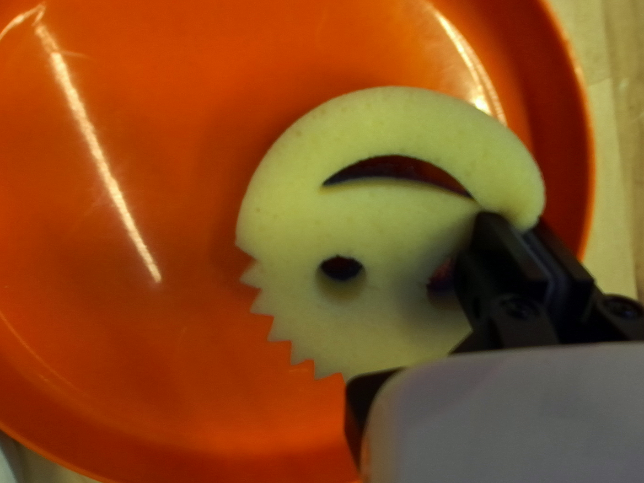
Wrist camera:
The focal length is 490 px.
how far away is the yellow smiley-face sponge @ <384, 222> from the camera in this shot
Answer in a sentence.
It's roughly 5.9 inches from the lens.
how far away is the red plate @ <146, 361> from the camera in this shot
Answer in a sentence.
It's roughly 8.2 inches from the lens.
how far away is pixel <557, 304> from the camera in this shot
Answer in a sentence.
It's roughly 4.7 inches from the lens.
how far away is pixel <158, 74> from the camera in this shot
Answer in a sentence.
It's roughly 6.5 inches from the lens.
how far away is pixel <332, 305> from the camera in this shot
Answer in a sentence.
It's roughly 6.4 inches from the lens.
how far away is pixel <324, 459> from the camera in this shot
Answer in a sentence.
It's roughly 9.1 inches from the lens.
